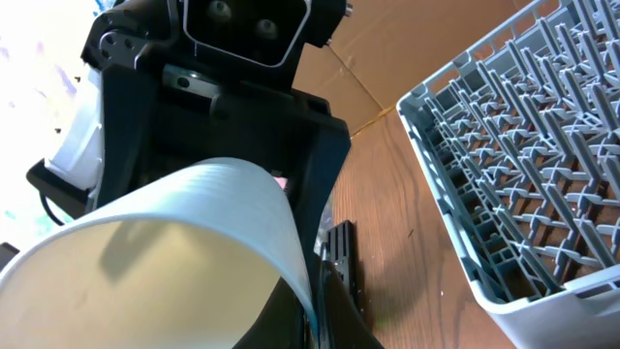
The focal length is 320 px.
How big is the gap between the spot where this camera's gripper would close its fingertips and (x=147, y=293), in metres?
0.073

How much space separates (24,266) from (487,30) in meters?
0.910

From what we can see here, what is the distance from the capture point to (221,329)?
13.1cm

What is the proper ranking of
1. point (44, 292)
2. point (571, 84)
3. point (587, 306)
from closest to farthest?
1. point (44, 292)
2. point (587, 306)
3. point (571, 84)

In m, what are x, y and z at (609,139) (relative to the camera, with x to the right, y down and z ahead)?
(0.373, -0.042, 0.385)

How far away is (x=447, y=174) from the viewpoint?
528 mm

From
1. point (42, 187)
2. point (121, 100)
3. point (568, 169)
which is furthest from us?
point (568, 169)

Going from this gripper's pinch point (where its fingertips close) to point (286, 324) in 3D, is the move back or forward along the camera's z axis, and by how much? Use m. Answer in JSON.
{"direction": "back", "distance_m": 0.031}

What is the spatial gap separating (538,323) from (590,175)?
0.209 m

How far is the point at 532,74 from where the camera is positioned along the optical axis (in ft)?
1.759

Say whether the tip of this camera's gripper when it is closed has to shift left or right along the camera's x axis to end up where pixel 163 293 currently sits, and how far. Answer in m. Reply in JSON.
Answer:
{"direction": "left", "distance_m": 0.060}

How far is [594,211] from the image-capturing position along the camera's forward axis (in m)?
0.354

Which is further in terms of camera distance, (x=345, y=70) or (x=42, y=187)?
(x=345, y=70)

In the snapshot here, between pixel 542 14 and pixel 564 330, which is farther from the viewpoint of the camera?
pixel 542 14

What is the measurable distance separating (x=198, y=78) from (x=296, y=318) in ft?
0.376

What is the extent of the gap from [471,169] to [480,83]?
222 millimetres

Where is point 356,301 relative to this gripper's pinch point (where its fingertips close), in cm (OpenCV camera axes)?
(8.2, 18.1, 43.2)

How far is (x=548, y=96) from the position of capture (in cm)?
50.5

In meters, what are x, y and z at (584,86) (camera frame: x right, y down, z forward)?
(0.413, -0.128, 0.464)

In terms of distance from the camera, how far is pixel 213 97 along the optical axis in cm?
14.4

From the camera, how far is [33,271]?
93 mm

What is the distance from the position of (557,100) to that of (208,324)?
584 millimetres

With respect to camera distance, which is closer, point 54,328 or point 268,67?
point 54,328

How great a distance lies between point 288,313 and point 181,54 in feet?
0.399

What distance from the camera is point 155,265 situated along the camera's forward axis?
0.430ft

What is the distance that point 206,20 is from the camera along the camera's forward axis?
12.5 centimetres

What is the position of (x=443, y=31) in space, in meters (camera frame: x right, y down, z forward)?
(0.329, -0.342, 0.755)
